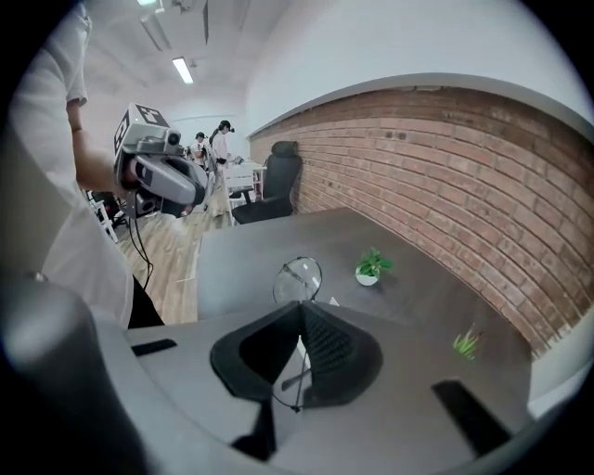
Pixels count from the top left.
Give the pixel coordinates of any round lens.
(299, 278)
